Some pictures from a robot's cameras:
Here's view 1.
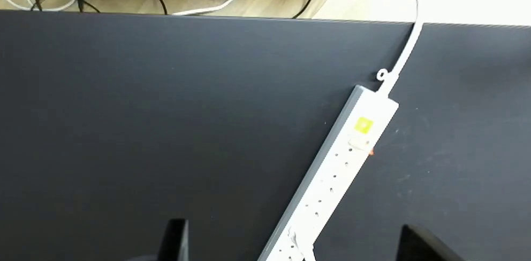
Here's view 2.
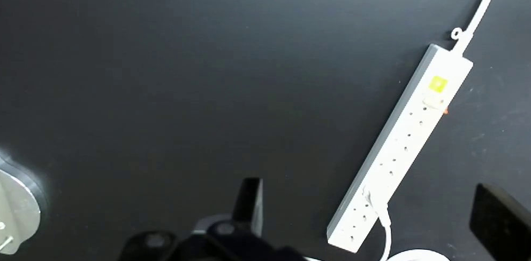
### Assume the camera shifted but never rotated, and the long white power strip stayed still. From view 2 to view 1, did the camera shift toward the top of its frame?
yes

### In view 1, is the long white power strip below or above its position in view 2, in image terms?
below

